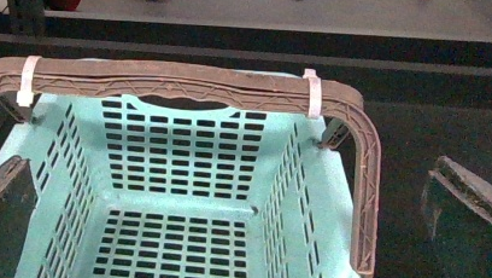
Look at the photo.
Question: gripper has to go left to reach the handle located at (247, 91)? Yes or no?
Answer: no

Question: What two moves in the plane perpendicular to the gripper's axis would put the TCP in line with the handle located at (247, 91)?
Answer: To line the gripper up with the handle located at (247, 91) in its own frame, it should move 36mm right and 106mm down.

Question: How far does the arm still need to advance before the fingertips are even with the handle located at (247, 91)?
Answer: For the fingertips to be even with the handle located at (247, 91), the arm must advance 197mm.

